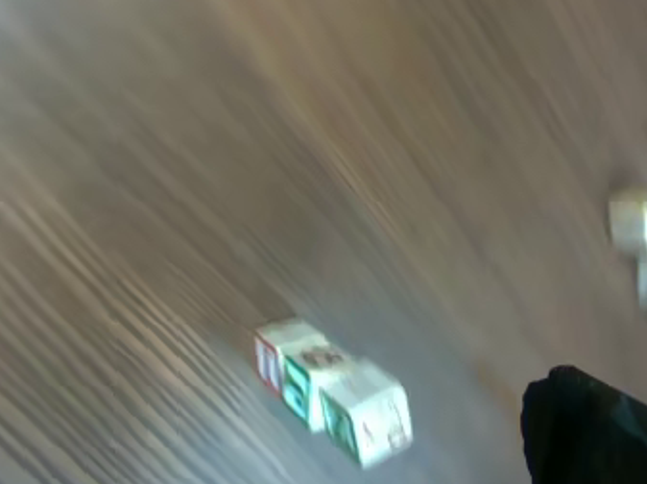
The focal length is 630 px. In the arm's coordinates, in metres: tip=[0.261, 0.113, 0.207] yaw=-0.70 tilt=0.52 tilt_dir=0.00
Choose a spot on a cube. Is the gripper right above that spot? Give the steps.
Cube: pixel (365, 408)
Where the gripper would land: (52, 192)
Error right in the image ~ 0.124 m
Error up in the image ~ -0.092 m
Image right, in the arm's axes = (cos(yaw), sin(yaw)) = (cos(-0.70), sin(-0.70)) = (0.765, -0.644)
Image up, in the arm's axes = (-sin(yaw), cos(yaw)) = (0.644, 0.765)
Move = error right * image right + error up * image up = 0.124 * (0.765, -0.644) + (-0.092) * (0.644, 0.765) = (0.036, -0.150) m
New position = tip + move = (0.261, 0.113) + (0.036, -0.150) = (0.297, -0.037) m
Length of the move = sqrt(0.036**2 + (-0.150)**2) = 0.154 m
Lined up (within 0.02 m)? 0.154 >= 0.02, so no
